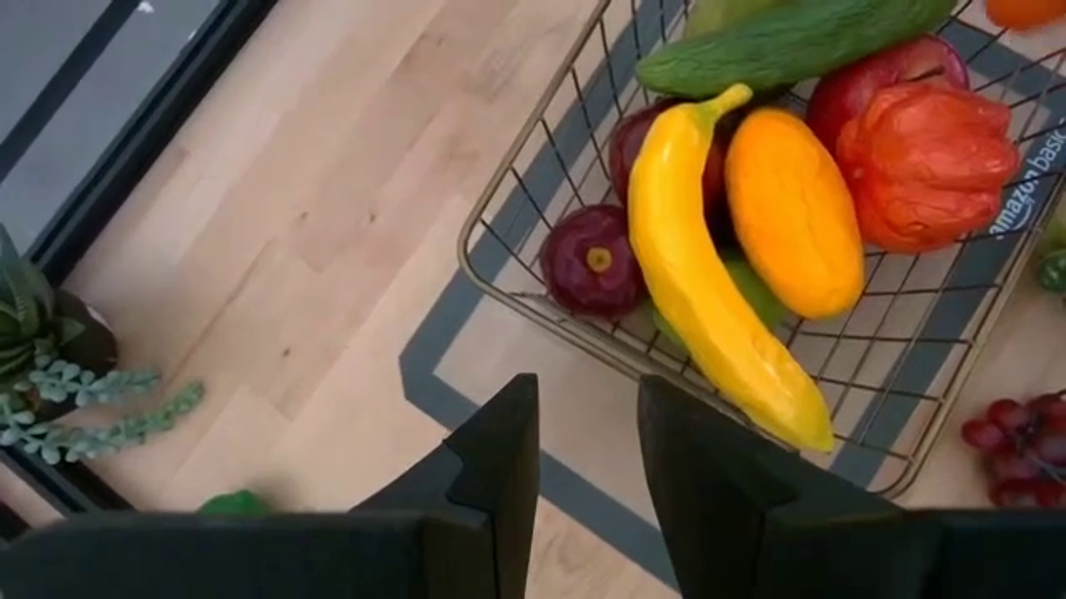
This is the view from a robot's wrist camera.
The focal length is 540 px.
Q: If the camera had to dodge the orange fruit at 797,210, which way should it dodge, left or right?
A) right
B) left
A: B
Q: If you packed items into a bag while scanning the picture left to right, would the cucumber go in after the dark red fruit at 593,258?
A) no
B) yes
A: B
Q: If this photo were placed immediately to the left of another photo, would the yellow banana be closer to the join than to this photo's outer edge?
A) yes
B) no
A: A
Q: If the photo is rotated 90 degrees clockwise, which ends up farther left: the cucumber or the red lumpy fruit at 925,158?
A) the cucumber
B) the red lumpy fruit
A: B
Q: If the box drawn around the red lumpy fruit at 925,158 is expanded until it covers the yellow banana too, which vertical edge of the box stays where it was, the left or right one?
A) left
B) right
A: B
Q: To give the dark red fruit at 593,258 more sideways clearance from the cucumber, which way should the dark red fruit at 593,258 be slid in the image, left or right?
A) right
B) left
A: B
